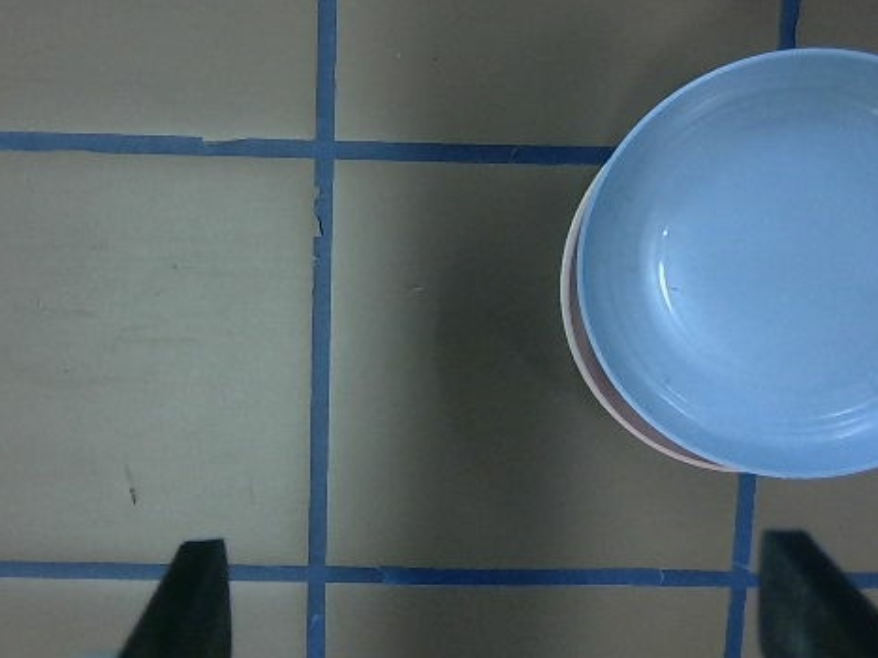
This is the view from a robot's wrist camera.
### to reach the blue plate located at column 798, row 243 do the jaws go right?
Yes.

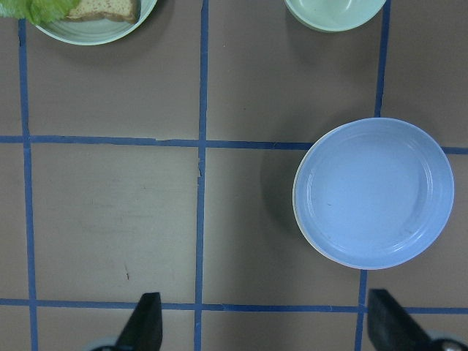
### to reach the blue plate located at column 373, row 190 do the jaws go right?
Yes.

